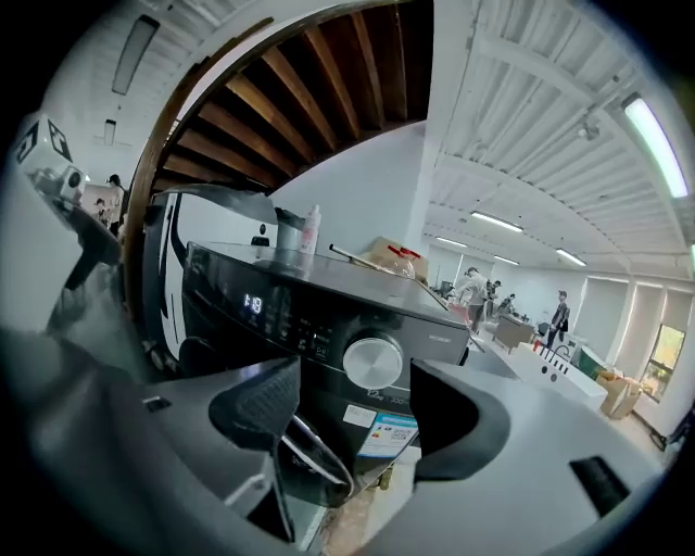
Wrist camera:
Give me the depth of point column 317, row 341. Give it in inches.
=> 7.6
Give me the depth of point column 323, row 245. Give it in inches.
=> 68.9
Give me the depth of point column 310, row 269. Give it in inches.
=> 11.9
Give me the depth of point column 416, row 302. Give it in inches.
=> 9.1
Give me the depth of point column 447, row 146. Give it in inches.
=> 64.8
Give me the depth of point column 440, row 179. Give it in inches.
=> 99.3
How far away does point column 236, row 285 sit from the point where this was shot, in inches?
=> 8.8
